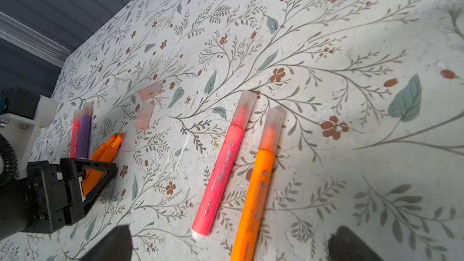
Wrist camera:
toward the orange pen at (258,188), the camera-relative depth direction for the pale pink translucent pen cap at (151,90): closer
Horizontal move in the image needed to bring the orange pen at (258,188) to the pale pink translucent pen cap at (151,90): left.
